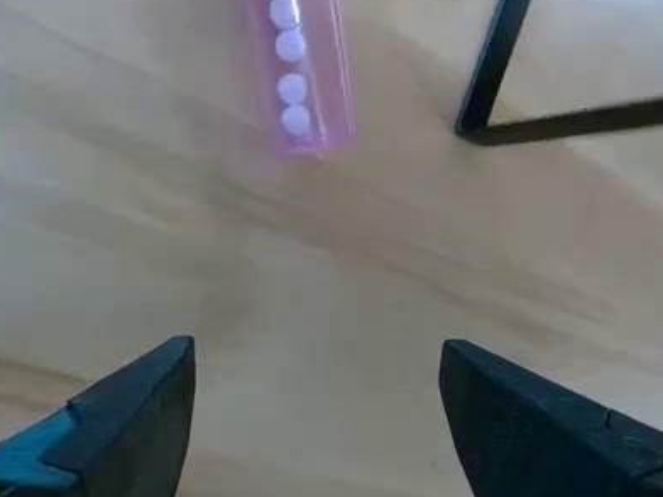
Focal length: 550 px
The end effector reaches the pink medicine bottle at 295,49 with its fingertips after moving 0.006 metres left, 0.061 metres up and 0.067 metres forward.
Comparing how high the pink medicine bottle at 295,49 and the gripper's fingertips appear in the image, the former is higher.
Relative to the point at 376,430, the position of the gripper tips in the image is higher.
